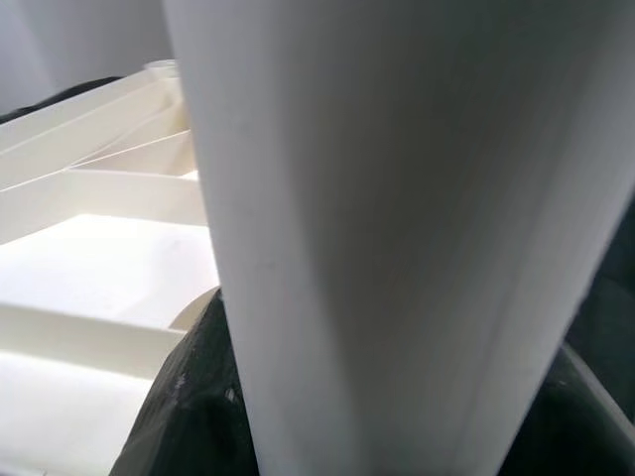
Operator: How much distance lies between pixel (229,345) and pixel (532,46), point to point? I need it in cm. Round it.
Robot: 6 cm.
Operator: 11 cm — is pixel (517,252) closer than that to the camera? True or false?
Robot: True.
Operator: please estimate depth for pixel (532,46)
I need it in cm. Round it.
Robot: 4 cm.
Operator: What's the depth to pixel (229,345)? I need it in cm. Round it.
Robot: 6 cm.
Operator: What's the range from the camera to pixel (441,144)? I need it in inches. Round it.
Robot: 2 in.
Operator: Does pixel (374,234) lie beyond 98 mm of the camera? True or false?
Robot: False.
